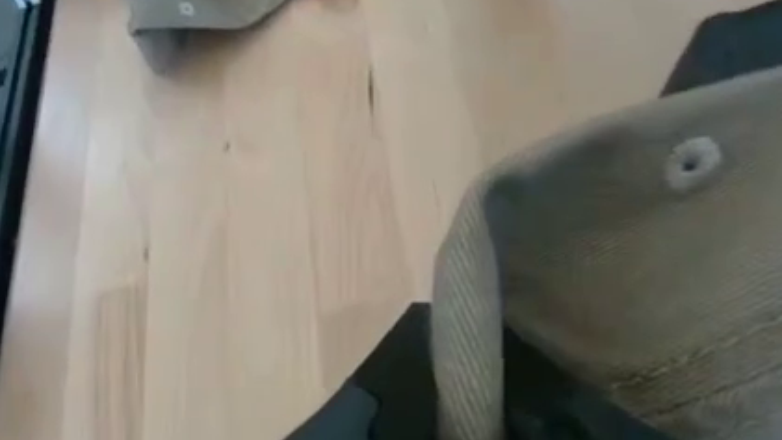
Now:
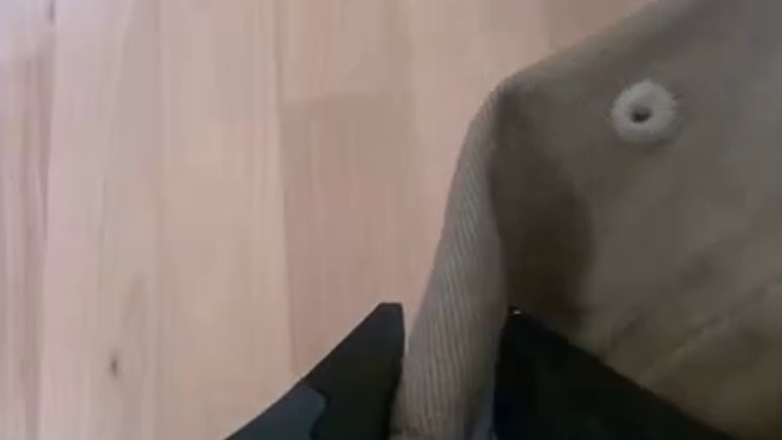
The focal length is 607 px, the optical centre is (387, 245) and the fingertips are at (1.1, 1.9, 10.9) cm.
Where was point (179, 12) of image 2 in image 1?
[241, 250]
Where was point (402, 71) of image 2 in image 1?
[405, 285]
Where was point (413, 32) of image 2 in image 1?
[411, 257]
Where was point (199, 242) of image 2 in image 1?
[261, 418]
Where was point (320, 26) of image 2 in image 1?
[344, 256]
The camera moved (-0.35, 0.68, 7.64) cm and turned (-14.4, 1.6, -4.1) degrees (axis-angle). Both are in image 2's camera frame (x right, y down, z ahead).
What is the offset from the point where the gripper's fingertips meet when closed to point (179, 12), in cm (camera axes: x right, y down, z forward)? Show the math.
In image 1: (241, 250)
Lens distortion: small
Corrected for the turn = (241, 250) rotated by (14.4, -1.6, 4.1) degrees = (223, 82)
Shift in y = 82 - 12 = 70 px
Pixels from centre = 82 - 245 = -163 px
Depth = (focal length · move down - pixels from centre · move ahead) / shift = (607 · 0.68 - (-163) · 7.64) / 70 = (412.76 - (-1245.32)) / 70 = 1658.08 / 70 = 23.7 cm
Right of the camera = (x - centre x) · depth / focal length = (179 - 387) · 23.7 / 607 = -8.1 cm
Down from the camera = (y - centre y) · depth / focal length = (12 - 245) · 23.7 / 607 = -9.1 cm
Offset = (right, down, depth) - fingertips = (-8.1, -9.1, 23.7) - (1.1, 1.9, 10.9) = (-9.2, -11.0, 12.8) cm
Is that point where the fingertips would close? no
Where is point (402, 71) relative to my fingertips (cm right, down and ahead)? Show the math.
In image 1: (405, 285)
Lens distortion: small
Corrected for the turn = (405, 285) rotated by (14.4, -1.6, 4.1) degrees = (391, 132)
Shift in y = 132 - 71 = 61 px
Pixels from centre = 132 - 245 = -113 px
Depth = (focal length · move down - pixels from centre · move ahead) / shift = (607 · 0.68 - (-113) · 7.64) / 61 = (412.76 - (-863.32)) / 61 = 1276.08 / 61 = 20.9 cm
Right of the camera = (x - centre x) · depth / focal length = (402 - 387) · 20.9 / 607 = 0.5 cm
Down from the camera = (y - centre y) · depth / focal length = (71 - 245) · 20.9 / 607 = -6.0 cm
Offset = (right, down, depth) - fingertips = (0.5, -6.0, 20.9) - (1.1, 1.9, 10.9) = (-0.6, -7.9, 10.0) cm
Is that point where the fingertips would close? no
